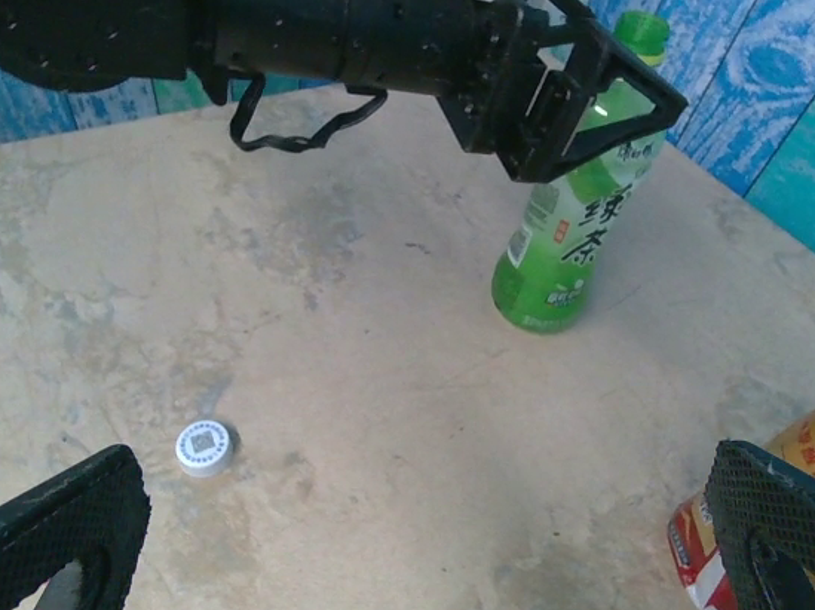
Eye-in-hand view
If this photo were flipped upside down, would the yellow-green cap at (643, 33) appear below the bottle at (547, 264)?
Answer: yes
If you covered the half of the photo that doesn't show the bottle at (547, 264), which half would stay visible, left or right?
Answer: right
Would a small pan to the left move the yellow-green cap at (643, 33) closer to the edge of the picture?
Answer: yes
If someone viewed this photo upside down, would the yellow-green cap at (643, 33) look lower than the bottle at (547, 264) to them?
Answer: yes
